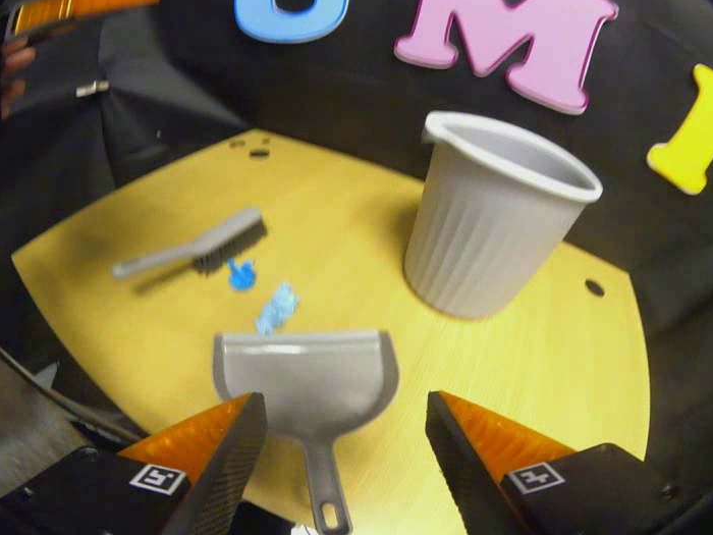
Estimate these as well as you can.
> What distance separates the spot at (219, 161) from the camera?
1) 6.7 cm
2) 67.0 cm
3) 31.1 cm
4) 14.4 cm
2) 67.0 cm
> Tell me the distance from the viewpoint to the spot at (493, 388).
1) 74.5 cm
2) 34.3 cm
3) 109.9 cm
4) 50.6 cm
2) 34.3 cm
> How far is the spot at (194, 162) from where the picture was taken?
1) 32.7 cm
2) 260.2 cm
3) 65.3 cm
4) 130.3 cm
3) 65.3 cm
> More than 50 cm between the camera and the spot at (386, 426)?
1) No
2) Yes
1) No
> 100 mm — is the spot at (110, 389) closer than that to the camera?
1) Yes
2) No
2) No
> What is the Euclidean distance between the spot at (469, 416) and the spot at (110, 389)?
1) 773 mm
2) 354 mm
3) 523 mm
2) 354 mm
